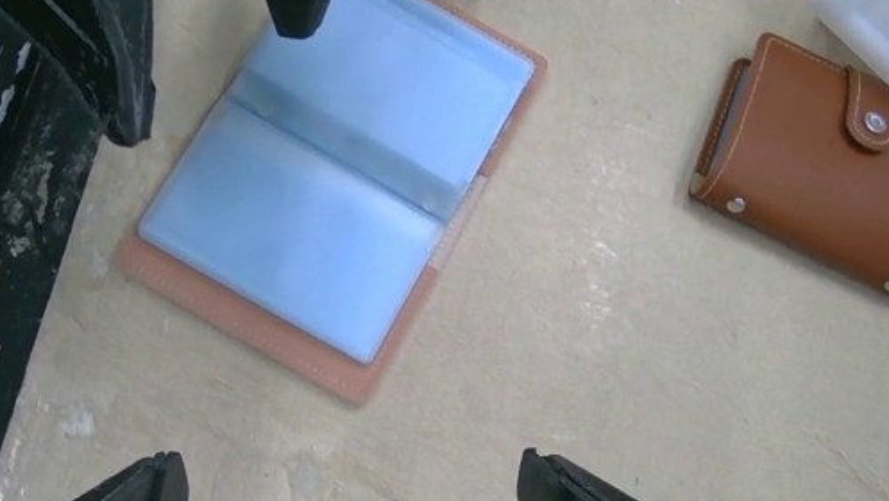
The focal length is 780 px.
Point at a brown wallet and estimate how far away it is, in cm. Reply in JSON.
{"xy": [825, 165], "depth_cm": 30.4}
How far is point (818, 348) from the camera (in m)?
0.31
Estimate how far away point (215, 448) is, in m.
0.27
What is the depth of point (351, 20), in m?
0.30
